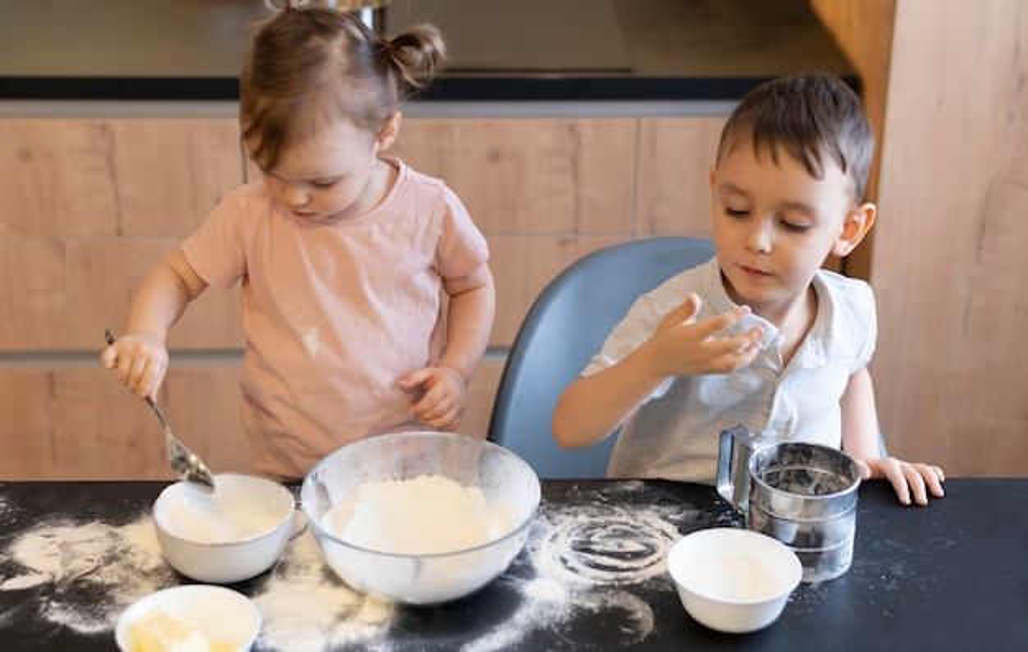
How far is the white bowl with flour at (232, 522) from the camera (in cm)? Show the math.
Endpoints: (152, 516), (295, 516)
Real size ≈ 12.9 cm
Size in pixels = 295 − 152 = 143 px
Focal length ≈ 1280 px
Depth = focal length × real size ÷ size in pixels = 1280 × 12.9 ÷ 143 = 115.5 cm
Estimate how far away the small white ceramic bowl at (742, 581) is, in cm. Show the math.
Endpoints: (667, 570), (802, 570)
Real size ≈ 11.7 cm
Size in pixels = 802 − 667 = 135 px
Depth = focal length × real size ÷ size in pixels = 1280 × 11.7 ÷ 135 = 110.9 cm
